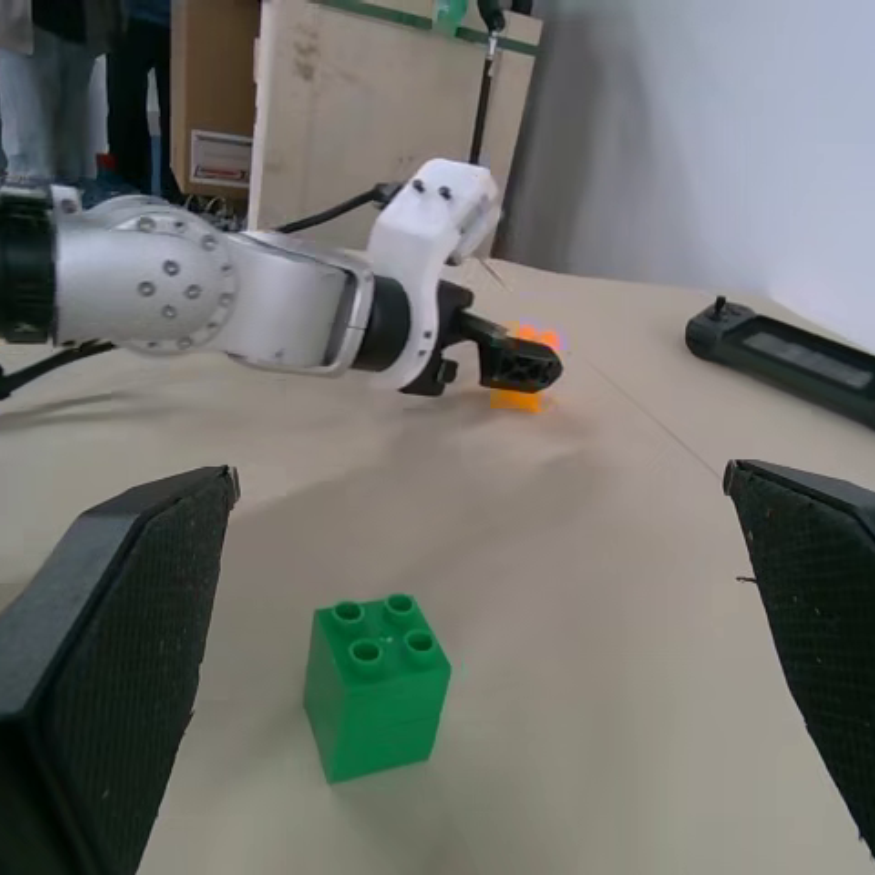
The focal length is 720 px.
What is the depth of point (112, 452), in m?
0.32
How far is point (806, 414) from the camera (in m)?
0.56
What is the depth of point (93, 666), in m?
0.06
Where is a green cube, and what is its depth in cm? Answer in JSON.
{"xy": [378, 666], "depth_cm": 19.6}
